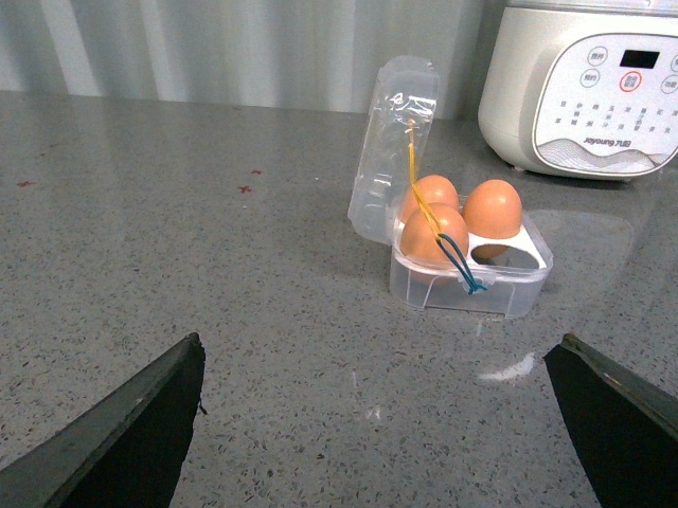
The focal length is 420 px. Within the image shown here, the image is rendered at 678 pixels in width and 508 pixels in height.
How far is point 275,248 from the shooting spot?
0.32m

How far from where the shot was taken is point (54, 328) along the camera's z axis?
9.35 inches

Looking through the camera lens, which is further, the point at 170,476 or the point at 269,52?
the point at 269,52

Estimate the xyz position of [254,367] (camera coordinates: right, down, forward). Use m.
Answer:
(-0.044, 0.056, 0.220)

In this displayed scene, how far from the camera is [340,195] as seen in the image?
41.5cm

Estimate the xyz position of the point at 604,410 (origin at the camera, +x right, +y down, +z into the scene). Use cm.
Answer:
(5.2, 2.9, 8.2)

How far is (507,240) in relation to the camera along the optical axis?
29.2 cm

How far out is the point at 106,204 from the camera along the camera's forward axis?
0.38 m

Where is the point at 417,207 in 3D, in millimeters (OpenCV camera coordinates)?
(51, -34, 273)

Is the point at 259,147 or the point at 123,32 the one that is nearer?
the point at 259,147

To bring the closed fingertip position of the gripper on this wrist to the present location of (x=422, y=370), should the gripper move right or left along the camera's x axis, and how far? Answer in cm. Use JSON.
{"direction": "right", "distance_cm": 3.5}

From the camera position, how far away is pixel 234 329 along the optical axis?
0.800 feet

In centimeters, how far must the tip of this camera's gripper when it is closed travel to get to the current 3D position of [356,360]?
13.0

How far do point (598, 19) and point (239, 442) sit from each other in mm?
456

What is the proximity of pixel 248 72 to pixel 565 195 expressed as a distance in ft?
1.70

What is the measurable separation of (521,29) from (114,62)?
0.62 meters

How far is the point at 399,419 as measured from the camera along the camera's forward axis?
0.645 feet

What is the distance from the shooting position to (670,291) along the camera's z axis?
300mm

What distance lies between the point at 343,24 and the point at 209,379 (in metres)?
0.61

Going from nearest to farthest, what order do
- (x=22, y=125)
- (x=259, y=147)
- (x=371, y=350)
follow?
(x=371, y=350), (x=259, y=147), (x=22, y=125)

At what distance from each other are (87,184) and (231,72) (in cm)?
37.6

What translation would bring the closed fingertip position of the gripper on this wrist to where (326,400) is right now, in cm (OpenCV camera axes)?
(-1.5, 4.6, 10.3)

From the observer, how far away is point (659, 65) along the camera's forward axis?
388 mm

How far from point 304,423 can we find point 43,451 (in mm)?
141

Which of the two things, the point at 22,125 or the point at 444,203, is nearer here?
the point at 444,203

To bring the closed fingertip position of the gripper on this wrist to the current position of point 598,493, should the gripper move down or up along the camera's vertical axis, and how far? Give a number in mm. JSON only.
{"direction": "down", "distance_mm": 26}

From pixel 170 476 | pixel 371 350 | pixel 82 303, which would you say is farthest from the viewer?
pixel 82 303
